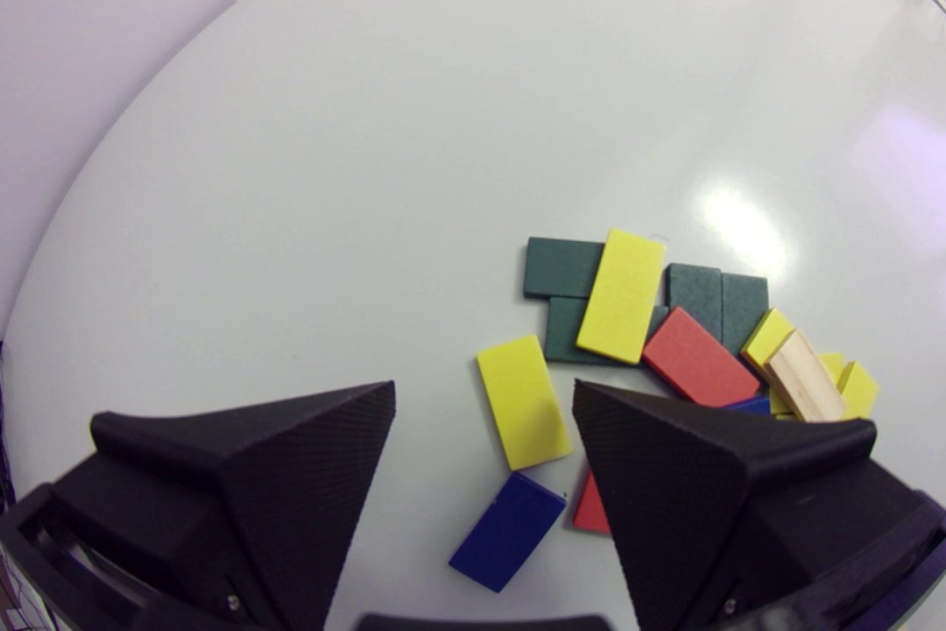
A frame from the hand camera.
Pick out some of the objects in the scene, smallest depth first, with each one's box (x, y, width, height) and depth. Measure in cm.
1. blue block: [725, 394, 47, 22]; 9.8 cm
2. yellow block: [740, 308, 54, 65]; 11.1 cm
3. red block: [573, 471, 37, 64]; 11.1 cm
4. red block: [642, 307, 117, 101]; 11.7 cm
5. blue block: [449, 472, 117, 120]; 11.7 cm
6. dark green block: [721, 273, 48, 83]; 12.1 cm
7. yellow block: [576, 230, 89, 135]; 12.2 cm
8. dark green block: [665, 263, 58, 78]; 12.5 cm
9. yellow block: [477, 336, 95, 135]; 12.5 cm
10. dark green block: [543, 296, 125, 70]; 13.1 cm
11. dark green block: [523, 238, 81, 60]; 13.6 cm

